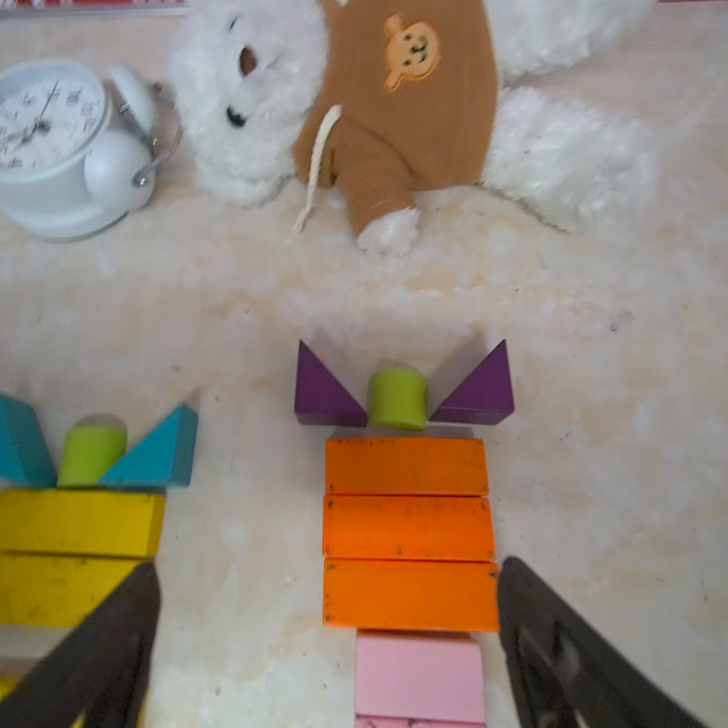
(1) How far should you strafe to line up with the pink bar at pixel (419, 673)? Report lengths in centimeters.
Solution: 4.5 centimeters to the right
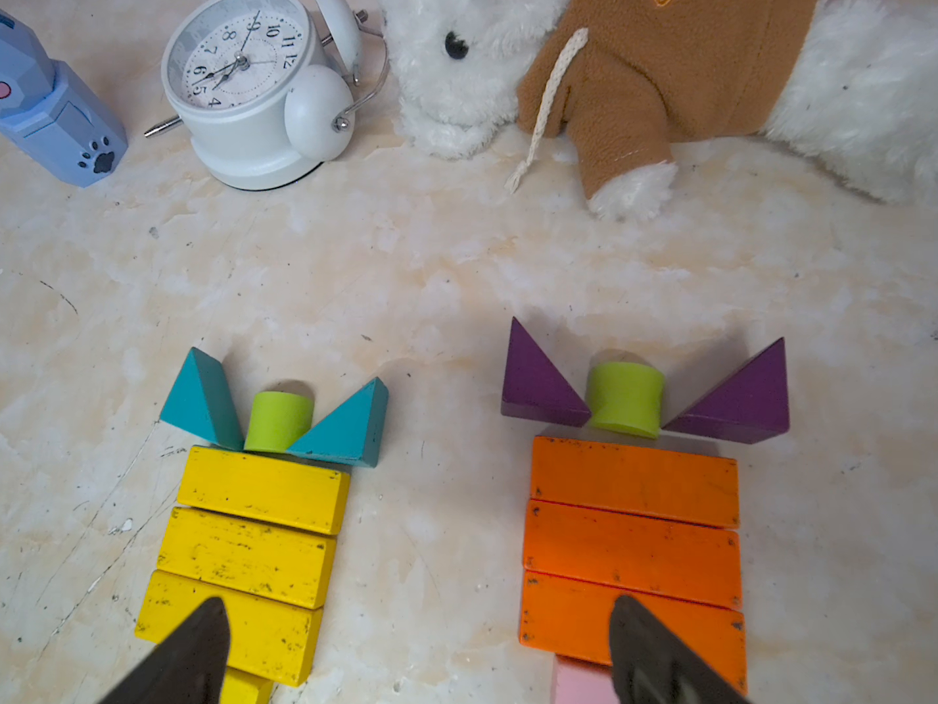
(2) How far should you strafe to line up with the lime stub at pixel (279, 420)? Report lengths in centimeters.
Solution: 7.4 centimeters to the left
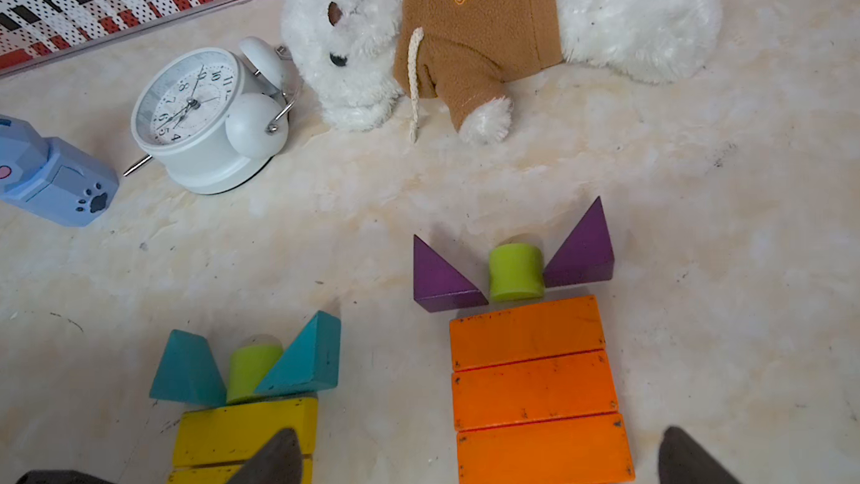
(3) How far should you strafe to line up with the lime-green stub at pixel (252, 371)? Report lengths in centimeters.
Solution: 14.6 centimeters to the left
